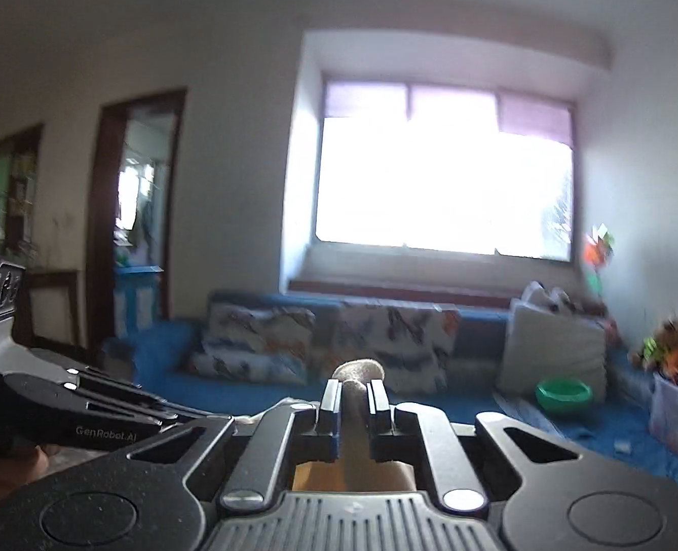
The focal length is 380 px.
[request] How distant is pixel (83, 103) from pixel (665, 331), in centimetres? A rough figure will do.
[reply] 416 cm
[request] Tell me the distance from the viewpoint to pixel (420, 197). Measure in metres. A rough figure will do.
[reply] 2.74 m
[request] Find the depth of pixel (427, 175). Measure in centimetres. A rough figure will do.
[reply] 272 cm
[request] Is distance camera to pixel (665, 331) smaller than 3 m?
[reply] yes
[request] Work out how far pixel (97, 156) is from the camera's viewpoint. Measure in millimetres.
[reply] 2347 mm
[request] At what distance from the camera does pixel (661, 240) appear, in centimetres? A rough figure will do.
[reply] 141 cm
